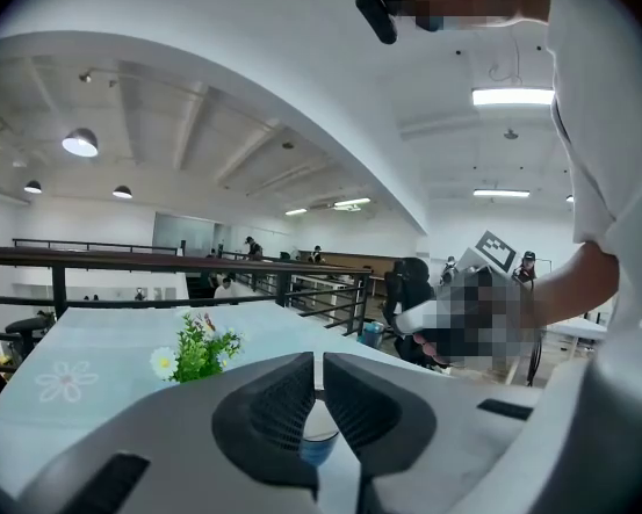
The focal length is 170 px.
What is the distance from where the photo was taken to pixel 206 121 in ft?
9.031

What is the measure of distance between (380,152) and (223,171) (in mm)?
4822

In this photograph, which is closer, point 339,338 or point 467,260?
point 467,260

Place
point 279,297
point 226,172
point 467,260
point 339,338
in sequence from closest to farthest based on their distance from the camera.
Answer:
point 467,260, point 339,338, point 279,297, point 226,172

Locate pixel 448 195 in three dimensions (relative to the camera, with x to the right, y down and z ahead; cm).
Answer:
(362.2, -179.0, 426.7)

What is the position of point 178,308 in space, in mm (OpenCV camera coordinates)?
(-679, 236, 675)

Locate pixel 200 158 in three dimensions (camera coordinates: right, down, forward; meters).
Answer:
(-3.385, -2.844, 4.050)

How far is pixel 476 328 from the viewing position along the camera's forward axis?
143 millimetres

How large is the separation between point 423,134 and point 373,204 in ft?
9.406

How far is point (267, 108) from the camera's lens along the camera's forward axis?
1109 mm

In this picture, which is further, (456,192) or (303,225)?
(303,225)

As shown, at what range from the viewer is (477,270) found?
0.574ft

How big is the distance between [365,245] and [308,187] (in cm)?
252.8

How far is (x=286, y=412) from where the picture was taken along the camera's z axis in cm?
6.8

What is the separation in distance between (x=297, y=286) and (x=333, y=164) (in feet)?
9.791

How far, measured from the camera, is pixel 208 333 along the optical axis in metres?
0.237

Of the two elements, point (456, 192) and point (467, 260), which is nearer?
point (467, 260)

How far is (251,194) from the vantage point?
229.32 inches

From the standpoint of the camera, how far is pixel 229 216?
5528mm

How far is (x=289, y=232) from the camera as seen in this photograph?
658.3 centimetres

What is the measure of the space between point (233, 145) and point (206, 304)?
4.382m

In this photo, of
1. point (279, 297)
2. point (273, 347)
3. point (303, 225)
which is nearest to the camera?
point (273, 347)

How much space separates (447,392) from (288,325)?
0.750 m
